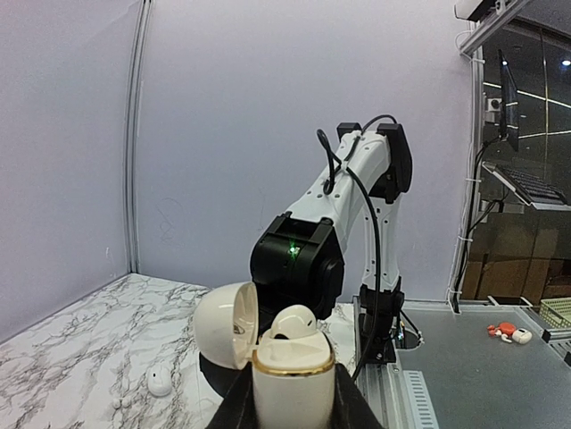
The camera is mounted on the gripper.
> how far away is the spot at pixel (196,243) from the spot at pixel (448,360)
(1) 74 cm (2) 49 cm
(1)
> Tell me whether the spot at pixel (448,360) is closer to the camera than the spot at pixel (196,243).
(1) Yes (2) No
(1)
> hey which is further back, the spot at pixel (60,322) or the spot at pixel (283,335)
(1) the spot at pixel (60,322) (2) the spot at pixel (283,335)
(1)
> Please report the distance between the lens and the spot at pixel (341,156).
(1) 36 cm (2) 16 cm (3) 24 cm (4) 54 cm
(1)
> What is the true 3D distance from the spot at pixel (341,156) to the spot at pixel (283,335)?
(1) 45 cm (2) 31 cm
(2)
